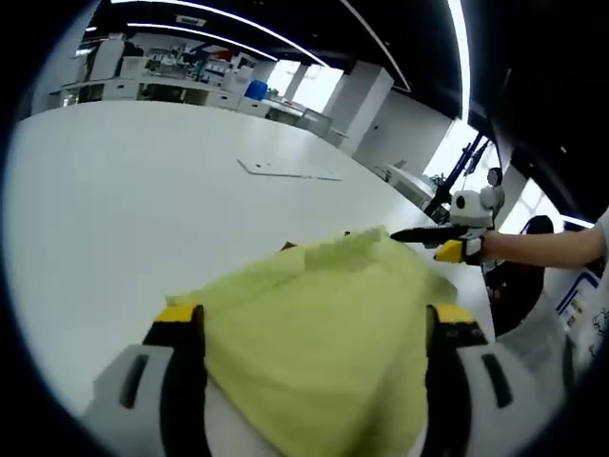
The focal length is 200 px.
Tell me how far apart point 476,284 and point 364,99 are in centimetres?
422.2

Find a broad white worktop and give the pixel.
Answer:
(114,200)

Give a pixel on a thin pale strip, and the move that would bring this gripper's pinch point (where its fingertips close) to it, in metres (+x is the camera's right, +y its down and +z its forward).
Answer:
[285, 171], offset (-0.054, -0.161, 0.277)

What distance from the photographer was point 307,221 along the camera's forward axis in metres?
0.29

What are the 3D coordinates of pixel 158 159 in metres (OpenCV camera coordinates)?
(-0.236, -0.101, 0.228)

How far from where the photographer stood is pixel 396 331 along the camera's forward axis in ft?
0.58

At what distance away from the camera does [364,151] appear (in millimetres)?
4829

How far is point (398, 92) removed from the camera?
13.290 feet

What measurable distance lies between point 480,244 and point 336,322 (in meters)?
0.27

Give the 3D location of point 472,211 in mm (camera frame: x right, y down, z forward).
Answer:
(280, -24, 274)

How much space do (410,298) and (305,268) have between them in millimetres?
150

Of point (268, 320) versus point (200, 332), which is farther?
point (268, 320)

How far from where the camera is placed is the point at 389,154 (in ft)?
14.75

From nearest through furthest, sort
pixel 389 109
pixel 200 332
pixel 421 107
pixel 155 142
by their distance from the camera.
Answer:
pixel 200 332, pixel 155 142, pixel 421 107, pixel 389 109

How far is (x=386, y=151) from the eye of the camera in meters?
4.53

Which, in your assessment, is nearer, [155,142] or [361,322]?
[361,322]

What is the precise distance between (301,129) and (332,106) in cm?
374.8

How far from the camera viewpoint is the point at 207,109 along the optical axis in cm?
61.9

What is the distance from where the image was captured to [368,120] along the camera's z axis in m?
4.04
